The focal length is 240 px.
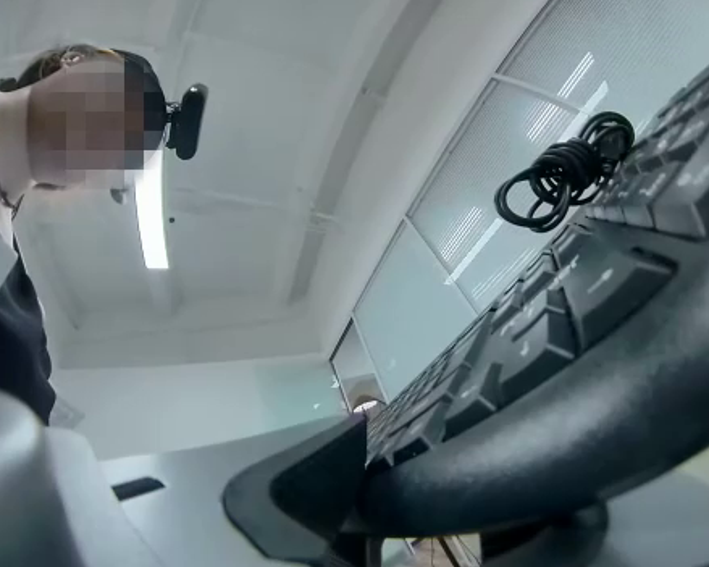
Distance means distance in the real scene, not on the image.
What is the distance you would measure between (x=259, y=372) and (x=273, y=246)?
141.8cm

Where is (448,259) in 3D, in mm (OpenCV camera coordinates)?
(543, -149, 1362)

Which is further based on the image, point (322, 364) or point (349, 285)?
point (322, 364)

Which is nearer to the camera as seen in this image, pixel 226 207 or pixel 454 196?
pixel 454 196

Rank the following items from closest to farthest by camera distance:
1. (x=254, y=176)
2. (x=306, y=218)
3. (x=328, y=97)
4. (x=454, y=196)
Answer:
(x=454, y=196), (x=328, y=97), (x=254, y=176), (x=306, y=218)

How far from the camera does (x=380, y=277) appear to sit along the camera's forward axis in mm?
1976

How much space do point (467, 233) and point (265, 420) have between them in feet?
8.065

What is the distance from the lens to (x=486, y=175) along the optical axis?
1.144 metres

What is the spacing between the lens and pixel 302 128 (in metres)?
2.100

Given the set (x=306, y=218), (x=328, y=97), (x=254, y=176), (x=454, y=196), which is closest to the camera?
(x=454, y=196)

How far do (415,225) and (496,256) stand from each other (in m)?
0.690

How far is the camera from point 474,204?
47.94 inches

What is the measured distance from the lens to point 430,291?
4.802 ft

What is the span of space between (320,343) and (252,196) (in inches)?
72.47

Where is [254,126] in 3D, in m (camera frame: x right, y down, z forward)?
(-0.913, -1.343, 1.966)

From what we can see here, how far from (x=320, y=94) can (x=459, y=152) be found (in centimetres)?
139.8

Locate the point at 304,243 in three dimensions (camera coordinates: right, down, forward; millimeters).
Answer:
(-611, -488, 3026)

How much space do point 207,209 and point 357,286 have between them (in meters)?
1.675

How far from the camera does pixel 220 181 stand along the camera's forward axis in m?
2.211

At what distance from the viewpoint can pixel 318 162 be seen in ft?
7.377

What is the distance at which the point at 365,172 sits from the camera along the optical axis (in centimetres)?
226.3

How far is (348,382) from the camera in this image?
259.6 centimetres

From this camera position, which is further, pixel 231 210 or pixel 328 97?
pixel 231 210
